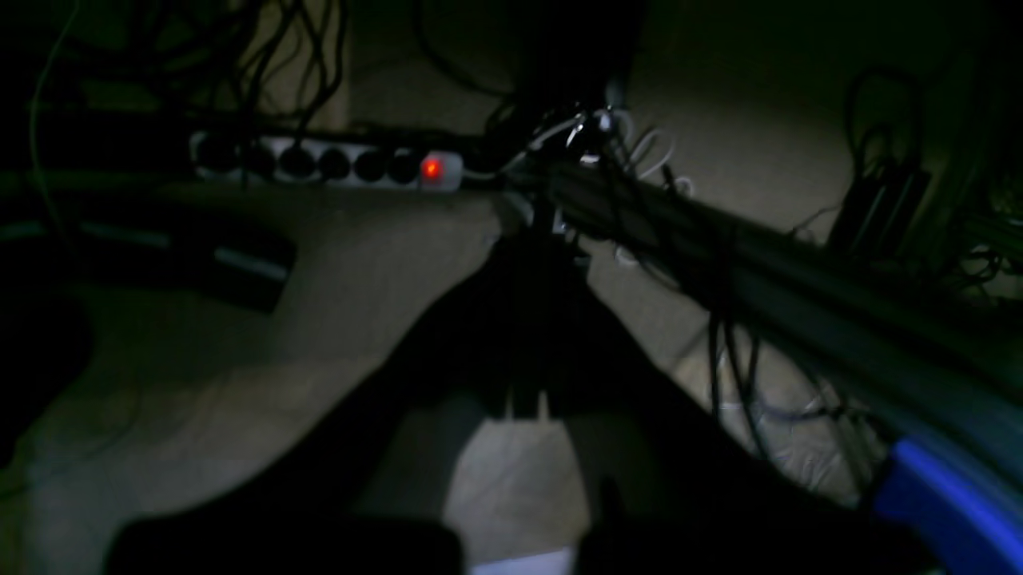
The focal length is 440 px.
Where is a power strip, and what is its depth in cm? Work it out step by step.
Pixel: (339, 164)
Opposite edges: (324, 185), (327, 142)
Size in the image = sqrt((327 - 324)**2 + (185 - 142)**2) = 43 px
Physical size ~ 5.2 cm
Depth = focal length * physical size / size in the image = 440 * 5.2 / 43 = 53.2 cm
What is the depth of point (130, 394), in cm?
65.4
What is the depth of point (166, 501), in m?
0.743
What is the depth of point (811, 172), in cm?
84.0
